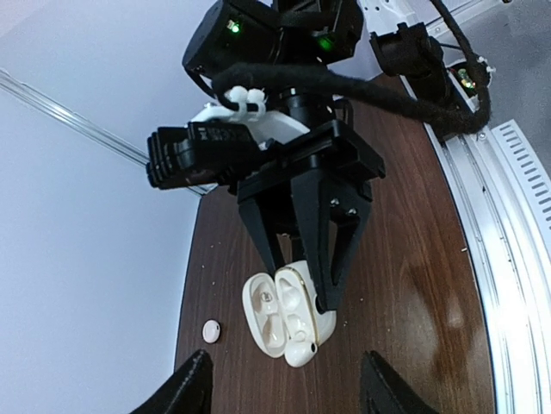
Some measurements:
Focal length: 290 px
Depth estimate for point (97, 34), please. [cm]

49.9cm.

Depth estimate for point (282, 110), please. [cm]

20.5cm.

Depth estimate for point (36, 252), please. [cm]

52.8cm.

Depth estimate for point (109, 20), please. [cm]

47.4cm.

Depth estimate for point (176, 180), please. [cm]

12.8cm.

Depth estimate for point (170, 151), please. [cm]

11.5cm.

